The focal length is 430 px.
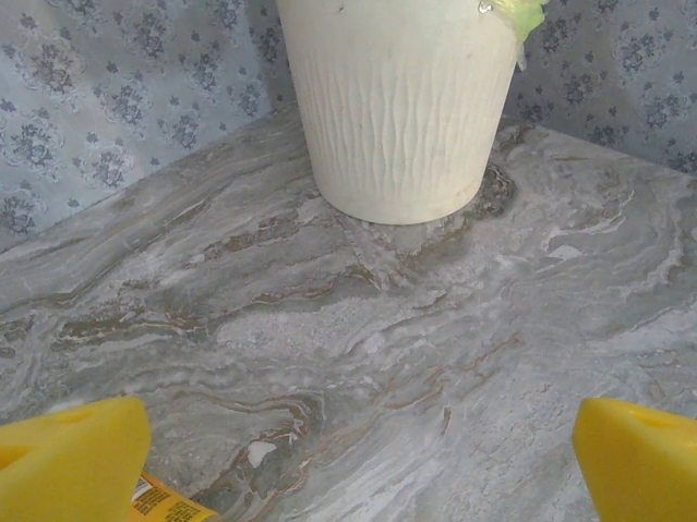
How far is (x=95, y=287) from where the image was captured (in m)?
0.460

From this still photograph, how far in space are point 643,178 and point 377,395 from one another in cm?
44.9

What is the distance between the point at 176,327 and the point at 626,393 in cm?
40.6

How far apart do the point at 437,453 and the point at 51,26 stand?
55.5 centimetres

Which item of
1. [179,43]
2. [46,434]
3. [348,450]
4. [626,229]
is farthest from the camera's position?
[179,43]

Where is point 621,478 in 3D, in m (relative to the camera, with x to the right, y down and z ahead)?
(0.050, 0.040, 0.077)

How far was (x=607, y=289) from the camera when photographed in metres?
0.420

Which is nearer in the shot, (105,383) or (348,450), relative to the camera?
(348,450)

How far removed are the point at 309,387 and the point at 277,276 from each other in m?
0.136

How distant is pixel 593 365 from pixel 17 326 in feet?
1.803

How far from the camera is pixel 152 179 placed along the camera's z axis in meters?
0.592

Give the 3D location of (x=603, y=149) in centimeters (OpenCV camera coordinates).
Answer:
(35.2, -15.4, 58.2)

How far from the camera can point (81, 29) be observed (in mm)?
463

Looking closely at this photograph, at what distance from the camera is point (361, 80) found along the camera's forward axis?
368mm

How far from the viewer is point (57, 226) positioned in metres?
0.533

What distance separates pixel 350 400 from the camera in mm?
357

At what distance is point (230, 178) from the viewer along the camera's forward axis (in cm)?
58.2

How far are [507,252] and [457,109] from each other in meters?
0.164

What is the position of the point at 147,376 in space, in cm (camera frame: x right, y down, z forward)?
(-18.0, 10.3, 38.2)

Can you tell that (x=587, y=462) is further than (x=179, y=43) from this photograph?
No

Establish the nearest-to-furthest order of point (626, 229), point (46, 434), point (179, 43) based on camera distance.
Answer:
point (46, 434), point (626, 229), point (179, 43)

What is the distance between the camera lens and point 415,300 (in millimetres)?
424

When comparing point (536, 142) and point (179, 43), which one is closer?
point (179, 43)
